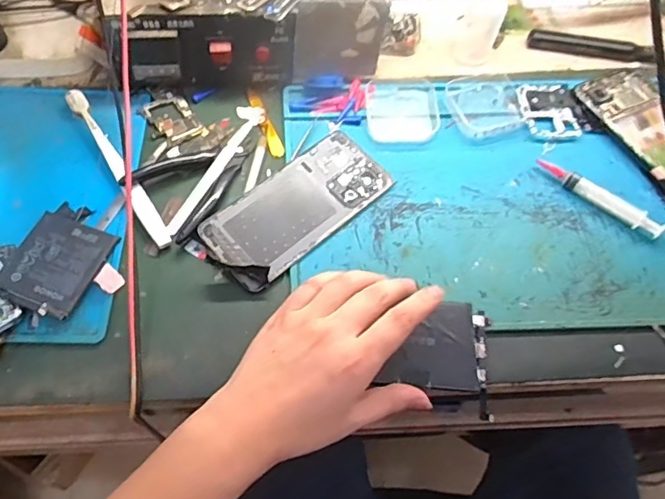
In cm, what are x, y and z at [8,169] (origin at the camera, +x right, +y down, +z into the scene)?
(-27.7, -6.8, 42.8)

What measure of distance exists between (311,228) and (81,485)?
2.768 ft

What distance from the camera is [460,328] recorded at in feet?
1.288

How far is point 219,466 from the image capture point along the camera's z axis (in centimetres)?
30.2

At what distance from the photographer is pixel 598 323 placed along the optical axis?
412 mm

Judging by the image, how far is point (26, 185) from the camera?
424 mm

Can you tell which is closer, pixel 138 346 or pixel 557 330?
pixel 138 346

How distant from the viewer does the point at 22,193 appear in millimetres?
420

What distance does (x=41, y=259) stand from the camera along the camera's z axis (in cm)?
38.0

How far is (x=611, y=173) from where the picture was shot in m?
0.483

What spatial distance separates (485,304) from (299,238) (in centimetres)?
14.8

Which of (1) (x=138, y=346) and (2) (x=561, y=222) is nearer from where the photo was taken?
(1) (x=138, y=346)

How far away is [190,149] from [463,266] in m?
0.249

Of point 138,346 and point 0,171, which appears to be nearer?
point 138,346

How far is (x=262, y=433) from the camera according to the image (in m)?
0.310

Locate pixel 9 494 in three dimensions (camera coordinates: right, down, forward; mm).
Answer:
(-567, 430, 891)

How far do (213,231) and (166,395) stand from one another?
128 millimetres

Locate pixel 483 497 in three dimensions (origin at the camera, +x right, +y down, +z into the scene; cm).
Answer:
(17.7, 29.6, 67.0)

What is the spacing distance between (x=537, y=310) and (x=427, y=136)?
177 mm

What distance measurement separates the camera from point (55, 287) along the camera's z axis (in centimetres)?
37.0

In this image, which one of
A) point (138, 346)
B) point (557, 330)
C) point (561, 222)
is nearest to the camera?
point (138, 346)

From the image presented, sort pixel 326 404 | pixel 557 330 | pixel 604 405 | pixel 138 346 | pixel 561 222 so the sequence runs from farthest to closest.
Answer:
pixel 604 405 → pixel 561 222 → pixel 557 330 → pixel 138 346 → pixel 326 404

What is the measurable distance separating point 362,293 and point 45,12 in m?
0.428
